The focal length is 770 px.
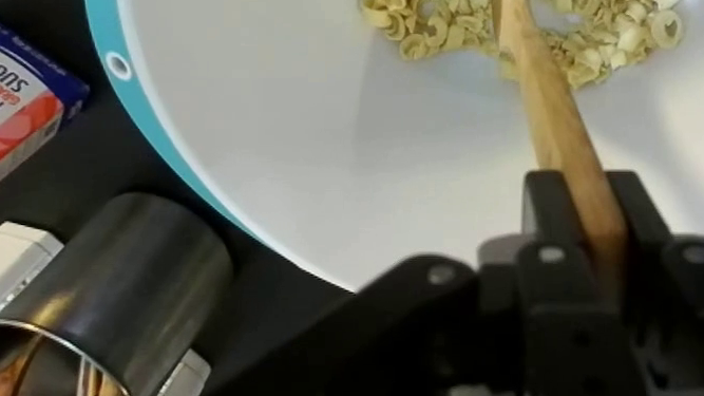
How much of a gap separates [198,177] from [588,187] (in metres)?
0.285

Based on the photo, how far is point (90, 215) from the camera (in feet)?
2.455

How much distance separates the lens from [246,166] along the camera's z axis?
41.8 centimetres

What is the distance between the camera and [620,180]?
155mm

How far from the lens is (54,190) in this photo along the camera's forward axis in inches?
29.40

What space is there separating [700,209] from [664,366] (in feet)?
0.752

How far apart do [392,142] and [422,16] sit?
79 mm

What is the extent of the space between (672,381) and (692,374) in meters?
0.014

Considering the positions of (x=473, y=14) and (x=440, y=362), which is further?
(x=473, y=14)

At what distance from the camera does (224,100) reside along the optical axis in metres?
0.413

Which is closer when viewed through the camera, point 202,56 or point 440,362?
point 440,362

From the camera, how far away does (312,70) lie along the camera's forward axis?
0.446 meters

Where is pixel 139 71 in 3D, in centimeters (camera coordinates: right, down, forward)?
(-10.0, -6.1, 38.1)

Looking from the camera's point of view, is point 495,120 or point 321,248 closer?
point 321,248

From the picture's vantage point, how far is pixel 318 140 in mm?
441

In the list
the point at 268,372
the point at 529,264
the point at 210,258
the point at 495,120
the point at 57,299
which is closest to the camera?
the point at 268,372

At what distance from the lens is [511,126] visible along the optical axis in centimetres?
45.3

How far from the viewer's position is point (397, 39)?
0.461m

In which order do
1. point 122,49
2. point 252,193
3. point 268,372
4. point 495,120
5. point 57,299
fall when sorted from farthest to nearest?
1. point 57,299
2. point 495,120
3. point 252,193
4. point 122,49
5. point 268,372

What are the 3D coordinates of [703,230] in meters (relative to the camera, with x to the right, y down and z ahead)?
(0.153, 0.015, 0.323)

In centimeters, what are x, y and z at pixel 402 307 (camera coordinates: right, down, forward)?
(0.8, 1.6, 11.3)

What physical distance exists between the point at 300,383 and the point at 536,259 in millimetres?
47
